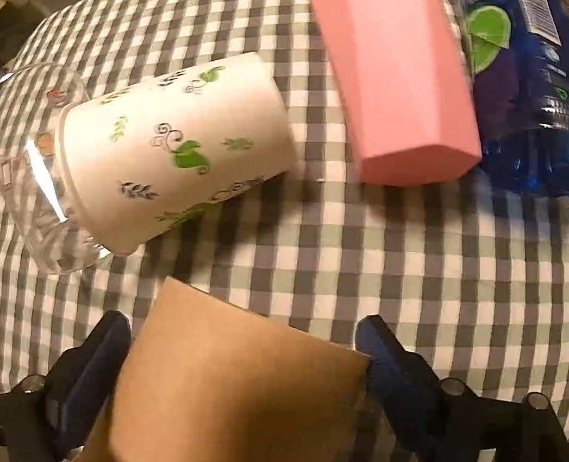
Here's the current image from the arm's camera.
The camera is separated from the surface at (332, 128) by 145 millimeters.
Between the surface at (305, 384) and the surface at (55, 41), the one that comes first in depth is the surface at (305, 384).
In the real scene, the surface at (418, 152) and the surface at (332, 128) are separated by 57 millimeters, point to point.
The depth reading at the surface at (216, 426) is 65 millimeters.
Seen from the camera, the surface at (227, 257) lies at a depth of 139 millimeters.
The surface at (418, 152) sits 97 millimeters from the camera.
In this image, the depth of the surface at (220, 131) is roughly 102 millimeters.
